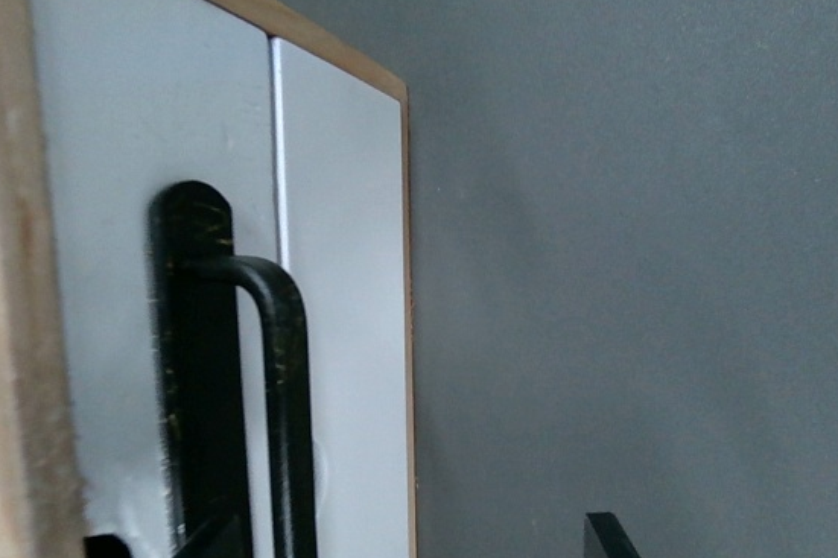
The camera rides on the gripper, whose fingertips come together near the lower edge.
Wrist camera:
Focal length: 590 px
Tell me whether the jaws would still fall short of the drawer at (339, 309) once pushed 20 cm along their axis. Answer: no
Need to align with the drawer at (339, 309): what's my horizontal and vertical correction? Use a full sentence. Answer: Depth aside, aligning with the drawer at (339, 309) needs a move of 3.6 cm to the left and 6.4 cm up.
